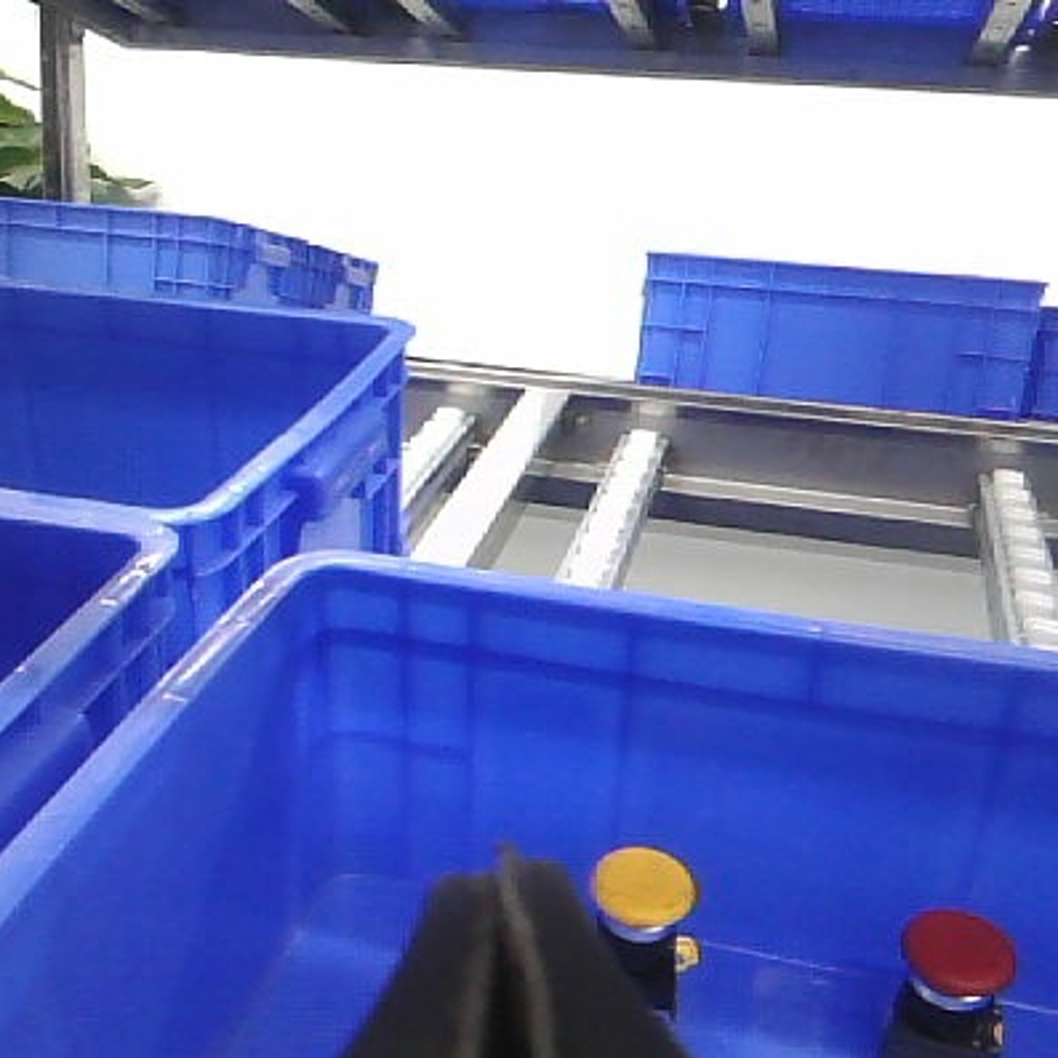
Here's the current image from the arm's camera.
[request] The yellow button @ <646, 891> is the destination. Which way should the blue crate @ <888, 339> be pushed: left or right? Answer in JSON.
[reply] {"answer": "left"}
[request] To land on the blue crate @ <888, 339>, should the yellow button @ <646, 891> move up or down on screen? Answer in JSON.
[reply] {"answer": "up"}
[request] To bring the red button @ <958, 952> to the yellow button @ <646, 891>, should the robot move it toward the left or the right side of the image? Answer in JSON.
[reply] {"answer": "left"}
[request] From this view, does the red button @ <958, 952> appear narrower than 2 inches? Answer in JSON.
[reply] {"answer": true}
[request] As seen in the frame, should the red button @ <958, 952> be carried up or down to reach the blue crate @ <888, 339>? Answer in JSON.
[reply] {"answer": "up"}
